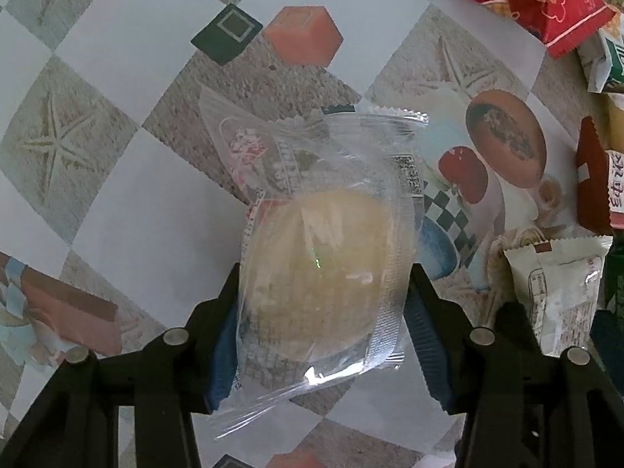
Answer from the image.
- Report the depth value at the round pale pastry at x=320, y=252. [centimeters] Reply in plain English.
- The round pale pastry at x=320, y=252 sits 9.9 cm from the camera.
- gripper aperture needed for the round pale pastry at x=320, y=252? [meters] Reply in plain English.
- The span of the round pale pastry at x=320, y=252 from edge to edge is 0.044 m.
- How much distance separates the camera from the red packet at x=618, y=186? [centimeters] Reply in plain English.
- The camera sees the red packet at x=618, y=186 at a depth of 12.5 cm.
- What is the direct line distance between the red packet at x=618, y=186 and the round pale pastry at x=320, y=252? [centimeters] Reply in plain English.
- The round pale pastry at x=320, y=252 lies at a distance from the red packet at x=618, y=186 of about 15.2 cm.
